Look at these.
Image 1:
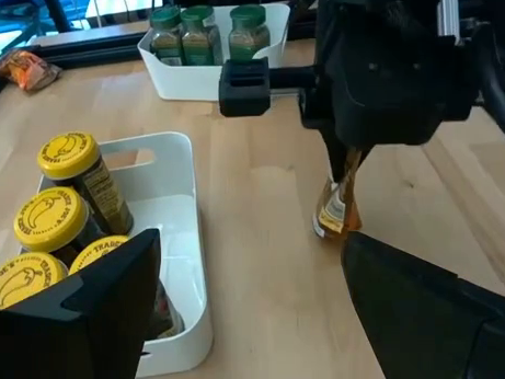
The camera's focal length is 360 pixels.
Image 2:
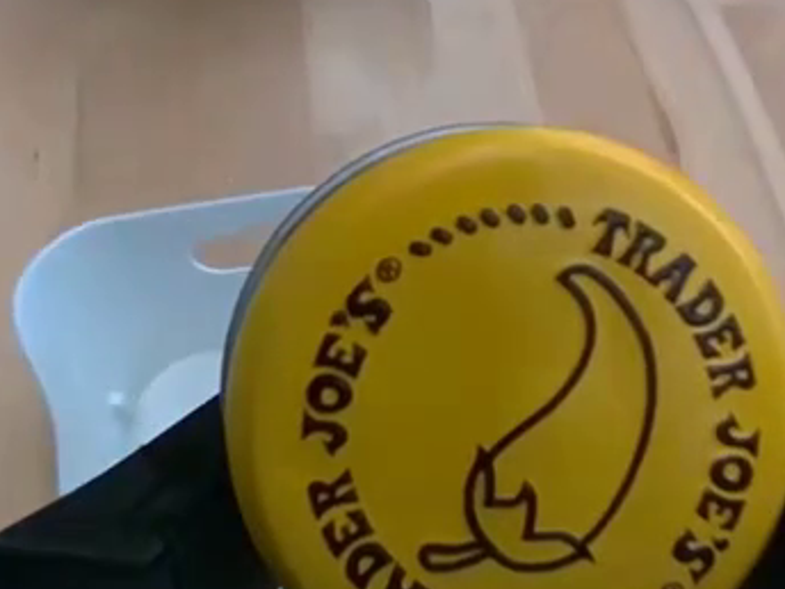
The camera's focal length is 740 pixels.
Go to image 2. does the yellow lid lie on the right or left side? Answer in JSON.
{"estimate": "right"}

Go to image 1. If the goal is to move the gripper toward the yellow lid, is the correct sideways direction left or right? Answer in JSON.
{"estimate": "left"}

